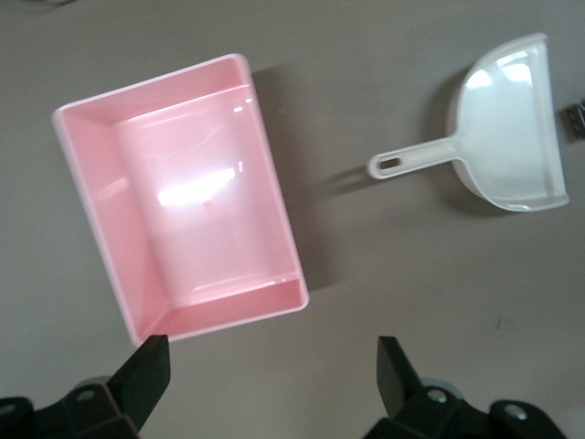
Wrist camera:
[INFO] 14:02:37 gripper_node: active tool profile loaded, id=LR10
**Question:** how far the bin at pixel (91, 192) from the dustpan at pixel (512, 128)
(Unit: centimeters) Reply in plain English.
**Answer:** The distance separating the bin at pixel (91, 192) and the dustpan at pixel (512, 128) is roughly 58.6cm.

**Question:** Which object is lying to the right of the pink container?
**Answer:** A white dustpan is lying to the right of the pink container.

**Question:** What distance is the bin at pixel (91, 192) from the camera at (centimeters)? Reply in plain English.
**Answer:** The camera sees the bin at pixel (91, 192) at a depth of 45.3cm.

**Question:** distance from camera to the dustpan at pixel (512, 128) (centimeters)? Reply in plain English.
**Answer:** The dustpan at pixel (512, 128) is at a depth of 50.8cm.

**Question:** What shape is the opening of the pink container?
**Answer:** It is a rectangle with rounded corners.

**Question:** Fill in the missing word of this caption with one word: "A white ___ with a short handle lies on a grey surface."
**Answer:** Dustpan

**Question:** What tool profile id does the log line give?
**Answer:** The log line gives the tool profile id as LR10.

